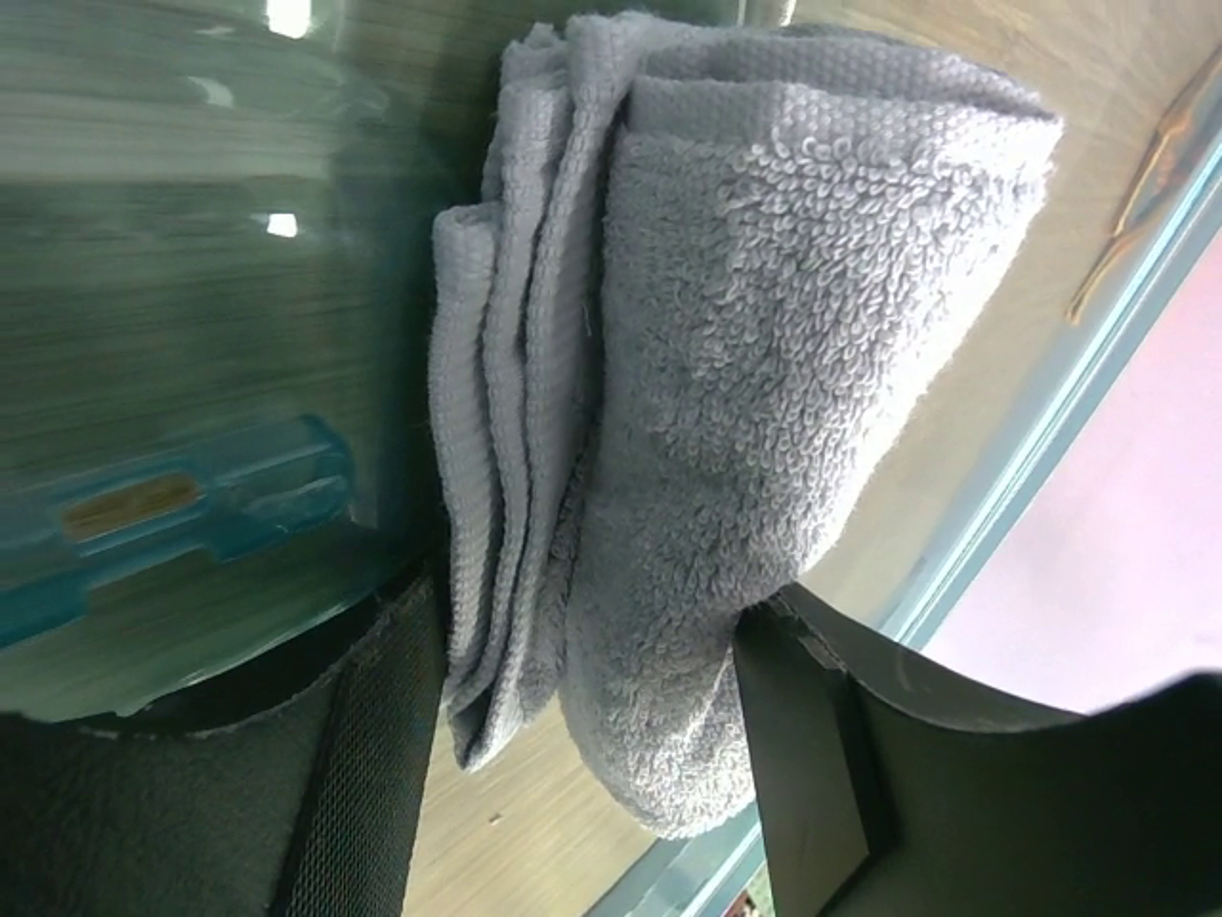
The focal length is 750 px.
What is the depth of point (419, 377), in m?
0.123
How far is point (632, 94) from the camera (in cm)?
9.9
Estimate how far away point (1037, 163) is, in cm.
9.4
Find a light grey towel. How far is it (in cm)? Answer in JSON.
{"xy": [825, 199], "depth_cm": 8.8}
